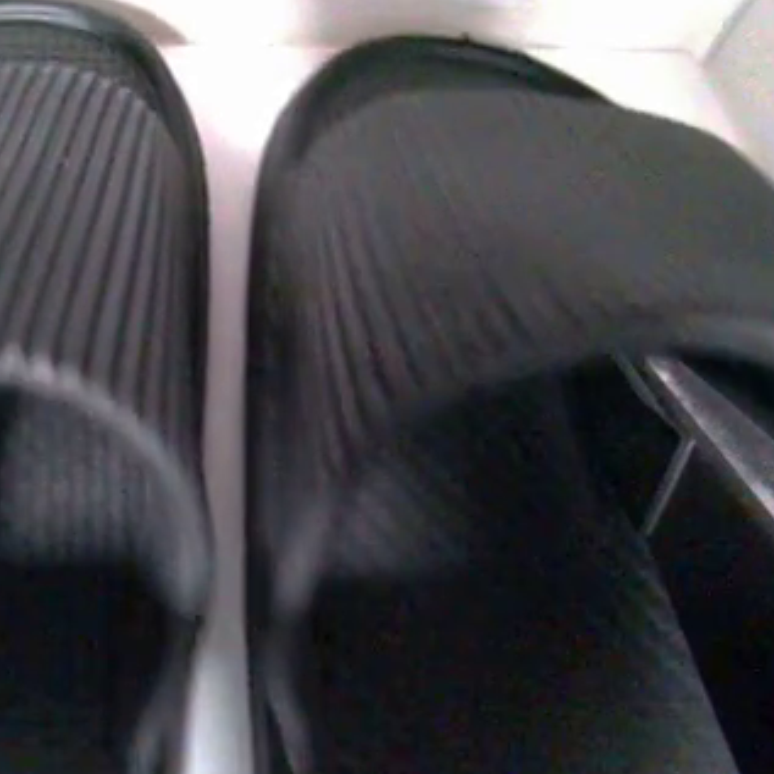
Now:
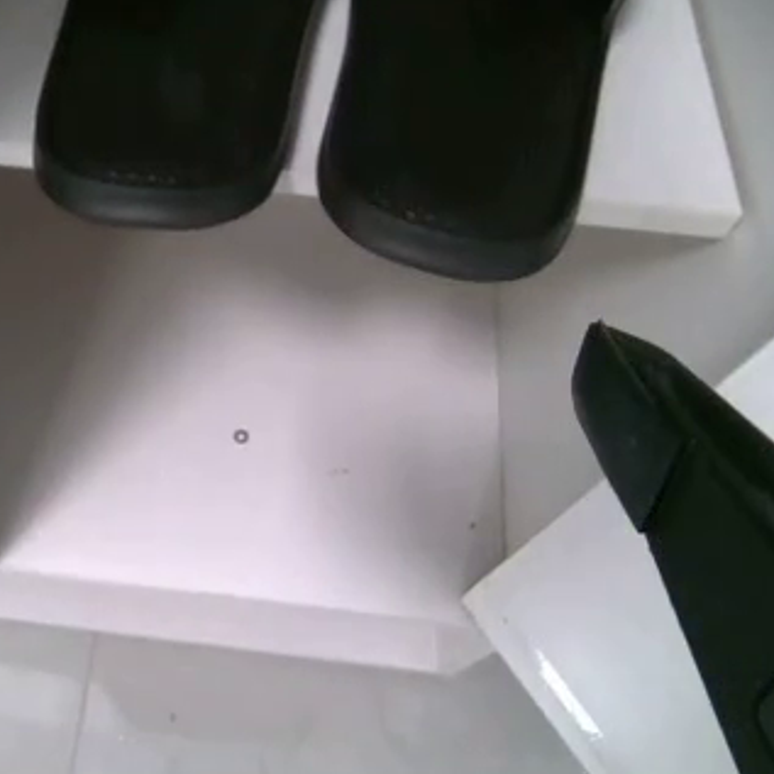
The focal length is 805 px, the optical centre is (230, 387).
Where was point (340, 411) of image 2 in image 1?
out of view
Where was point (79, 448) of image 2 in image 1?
out of view
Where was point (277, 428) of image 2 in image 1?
out of view
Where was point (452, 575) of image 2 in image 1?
out of view
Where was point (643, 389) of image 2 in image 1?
on the gripper
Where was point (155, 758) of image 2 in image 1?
out of view
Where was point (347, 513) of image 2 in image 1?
out of view
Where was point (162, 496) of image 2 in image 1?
out of view
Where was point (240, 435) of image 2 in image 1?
out of view
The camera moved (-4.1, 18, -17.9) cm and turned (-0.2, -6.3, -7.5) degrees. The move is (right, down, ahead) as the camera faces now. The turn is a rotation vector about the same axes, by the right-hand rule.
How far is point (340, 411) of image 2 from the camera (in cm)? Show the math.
In image 1: out of view, so can't triangulate
Depth by eye ≈ 43.2 cm
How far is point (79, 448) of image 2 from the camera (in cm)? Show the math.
In image 1: out of view, so can't triangulate
Depth by eye ≈ 42.8 cm
